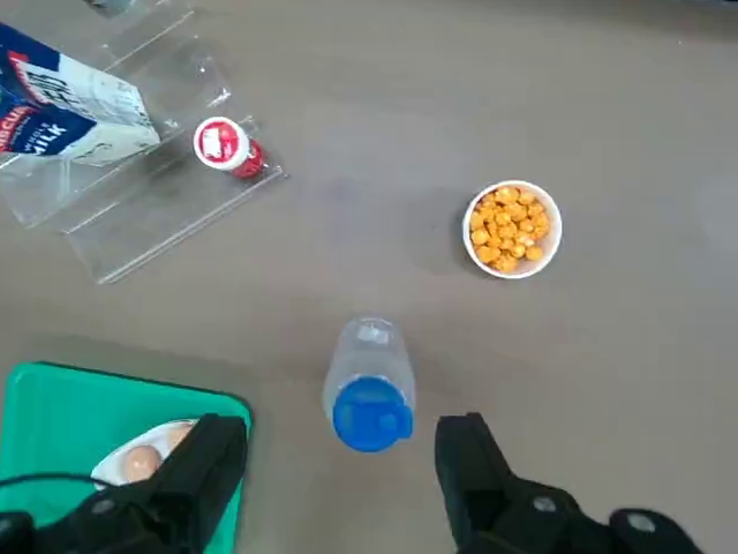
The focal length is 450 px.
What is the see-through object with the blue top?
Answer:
It is a bottle with a blue lid.
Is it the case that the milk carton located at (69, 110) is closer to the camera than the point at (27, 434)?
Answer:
Yes.
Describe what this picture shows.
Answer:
Two black robot grippers reach over a grey-brown surface holding a clear bottle with a blue lid, a white bowl of orange pieces, a green tray with a white dish of eggs, and a clear stand with a milk carton and a small red and white container.
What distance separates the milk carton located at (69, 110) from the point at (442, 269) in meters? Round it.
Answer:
Approx. 0.44 meters.
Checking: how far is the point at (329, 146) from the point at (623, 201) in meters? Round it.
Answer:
Approx. 0.40 meters.
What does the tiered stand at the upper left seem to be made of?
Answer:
It seems to be made of clear plastic, such as acrylic.
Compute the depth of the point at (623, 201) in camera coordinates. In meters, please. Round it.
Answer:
Approx. 0.59 meters.
